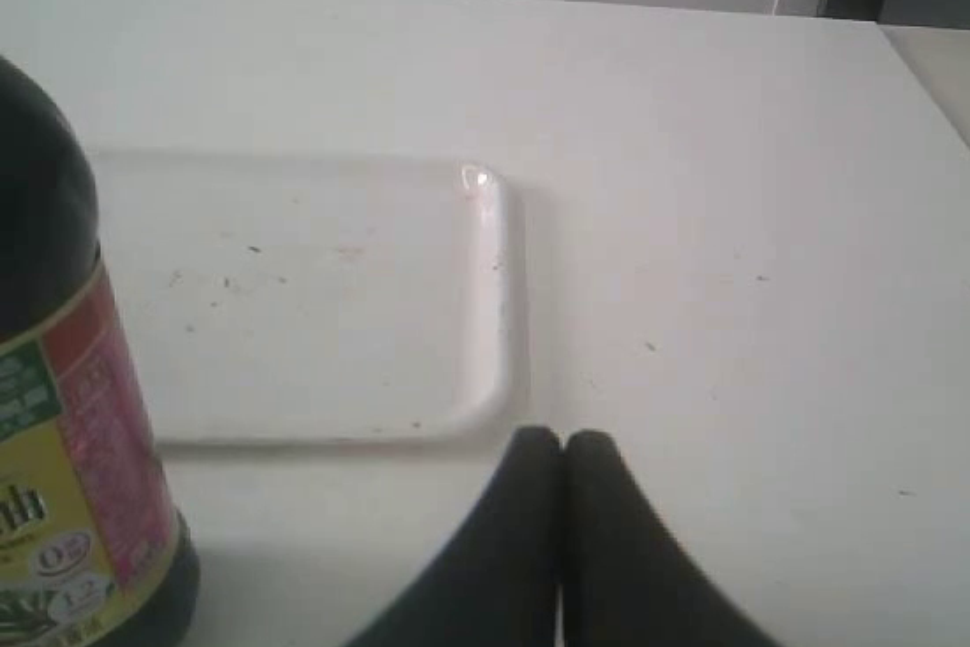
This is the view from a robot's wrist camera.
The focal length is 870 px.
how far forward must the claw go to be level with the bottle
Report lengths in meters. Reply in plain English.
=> Around 0.065 m to go.
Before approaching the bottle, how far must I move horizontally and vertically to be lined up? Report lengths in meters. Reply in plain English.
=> 0.105 m to the left and 0.063 m down, roughly.
